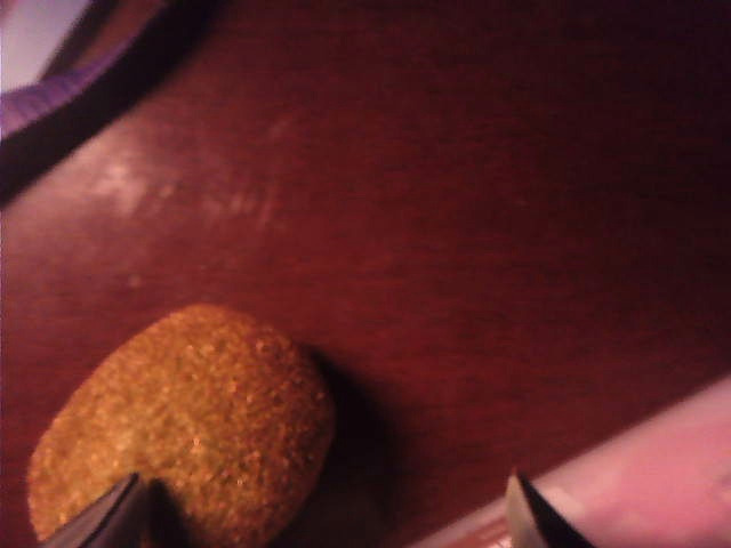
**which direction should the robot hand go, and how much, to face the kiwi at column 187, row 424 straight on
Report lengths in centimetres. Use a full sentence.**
Before approaching the kiwi at column 187, row 424, the arm must first move 3.0 centimetres to the left and 0.0 centimetres up.

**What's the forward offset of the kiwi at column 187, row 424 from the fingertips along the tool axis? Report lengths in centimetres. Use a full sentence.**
Along the tool axis, the kiwi at column 187, row 424 sits beyond the tool tip by 1.4 centimetres.

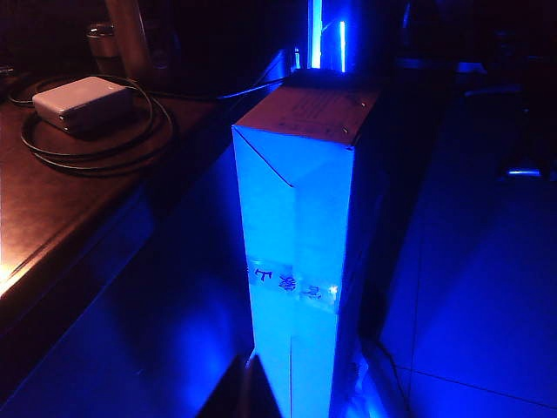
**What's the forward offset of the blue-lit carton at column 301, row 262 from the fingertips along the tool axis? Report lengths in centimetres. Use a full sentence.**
Along the tool axis, the blue-lit carton at column 301, row 262 sits beyond the tool tip by 26.4 centimetres.

